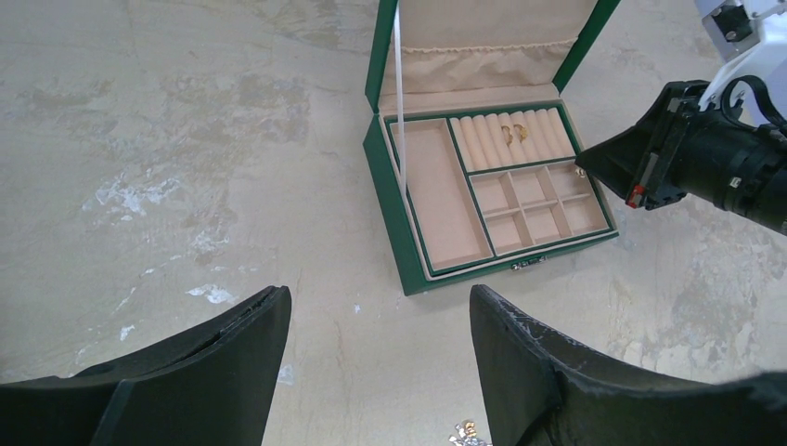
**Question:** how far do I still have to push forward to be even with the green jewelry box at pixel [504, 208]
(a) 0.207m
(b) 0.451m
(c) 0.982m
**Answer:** a

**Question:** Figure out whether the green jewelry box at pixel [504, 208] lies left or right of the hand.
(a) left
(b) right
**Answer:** b

